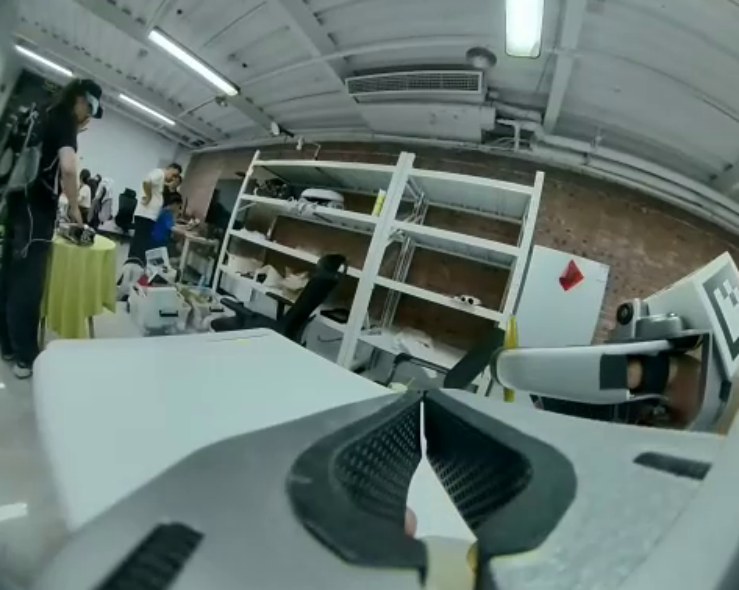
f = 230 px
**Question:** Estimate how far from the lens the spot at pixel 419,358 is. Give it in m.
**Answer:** Approximately 1.383 metres.

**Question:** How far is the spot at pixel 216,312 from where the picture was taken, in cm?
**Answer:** Approximately 229.2 centimetres.

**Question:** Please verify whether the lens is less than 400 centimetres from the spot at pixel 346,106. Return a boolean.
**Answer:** True

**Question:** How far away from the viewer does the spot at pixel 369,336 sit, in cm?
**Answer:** Approximately 172.9 centimetres.

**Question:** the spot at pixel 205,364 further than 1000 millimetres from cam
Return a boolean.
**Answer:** False

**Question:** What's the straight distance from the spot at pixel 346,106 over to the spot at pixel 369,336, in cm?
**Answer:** Approximately 280.2 centimetres.

